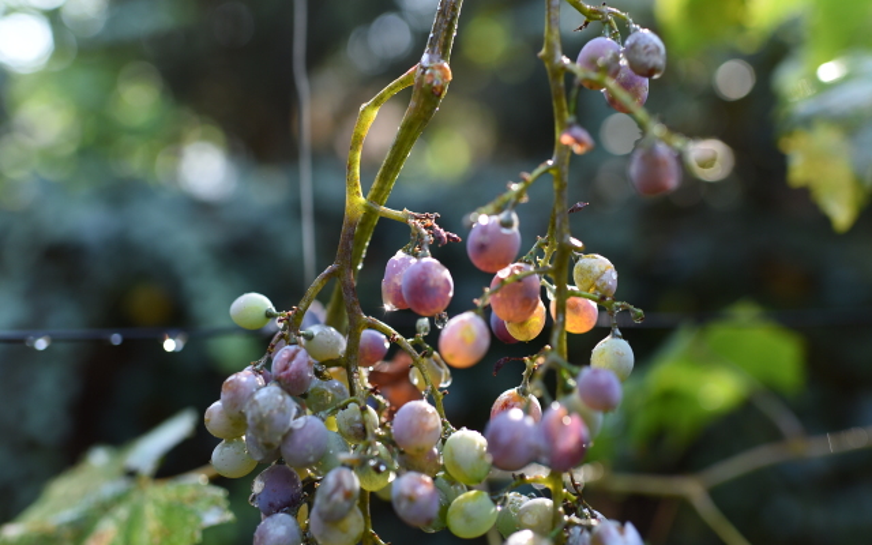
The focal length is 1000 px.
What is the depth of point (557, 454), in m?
0.211
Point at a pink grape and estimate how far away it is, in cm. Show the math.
Position in the image: (515, 293)
Edge pixels: (508, 320), (522, 263)
Apparent size = sqrt((522 - 508)**2 + (320 - 263)**2) = 59 px
Real size ~ 1.4 cm
Depth = focal length * real size / apparent size = 1000 * 1.4 / 59 = 23.7 cm
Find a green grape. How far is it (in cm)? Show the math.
Position in the image: (466, 457)
Edge pixels: (458, 431), (476, 484)
Apparent size = sqrt((476 - 458)**2 + (484 - 431)**2) = 56 px
Real size ~ 1.3 cm
Depth = focal length * real size / apparent size = 1000 * 1.3 / 56 = 23.2 cm
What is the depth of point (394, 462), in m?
0.246
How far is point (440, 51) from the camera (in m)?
0.248
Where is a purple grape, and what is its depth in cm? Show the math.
Position in the image: (562, 439)
Edge pixels: (557, 403), (566, 470)
Apparent size = sqrt((566 - 557)**2 + (470 - 403)**2) = 68 px
Real size ~ 1.4 cm
Depth = focal length * real size / apparent size = 1000 * 1.4 / 68 = 20.6 cm
